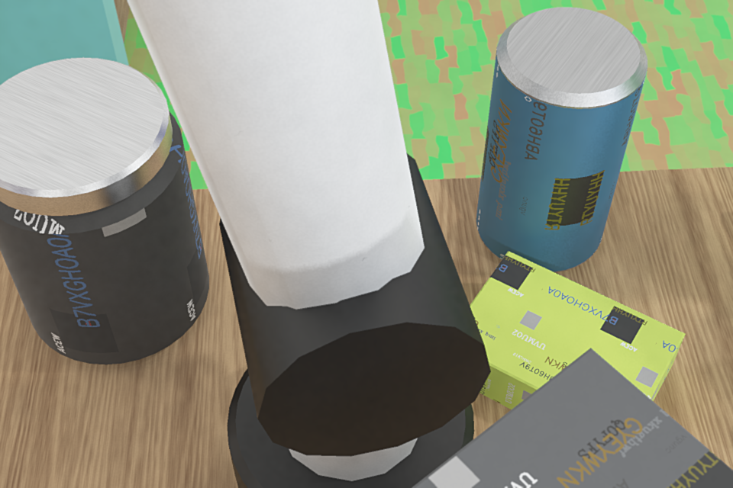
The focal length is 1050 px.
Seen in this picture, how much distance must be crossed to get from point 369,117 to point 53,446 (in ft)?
0.886

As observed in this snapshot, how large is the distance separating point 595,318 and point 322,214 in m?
0.227

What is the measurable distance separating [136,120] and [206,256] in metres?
0.125

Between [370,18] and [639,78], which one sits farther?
[639,78]

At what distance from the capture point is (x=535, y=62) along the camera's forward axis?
45.2 centimetres

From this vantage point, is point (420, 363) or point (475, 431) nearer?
point (420, 363)

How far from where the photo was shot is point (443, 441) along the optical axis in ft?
1.421

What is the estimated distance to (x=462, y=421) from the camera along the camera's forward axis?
439 mm

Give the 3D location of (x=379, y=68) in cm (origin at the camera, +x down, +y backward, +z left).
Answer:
(-4.6, -27.6, -0.3)

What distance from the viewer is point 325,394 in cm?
34.1

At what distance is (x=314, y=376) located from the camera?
332mm

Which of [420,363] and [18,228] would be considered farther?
[18,228]

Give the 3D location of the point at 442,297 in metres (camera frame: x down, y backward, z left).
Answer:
(0.017, -0.336, -0.024)

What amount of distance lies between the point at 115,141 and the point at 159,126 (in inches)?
0.75

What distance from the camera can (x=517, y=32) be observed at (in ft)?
1.526

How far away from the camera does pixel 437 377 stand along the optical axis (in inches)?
13.78

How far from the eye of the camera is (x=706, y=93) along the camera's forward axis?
2.005 metres
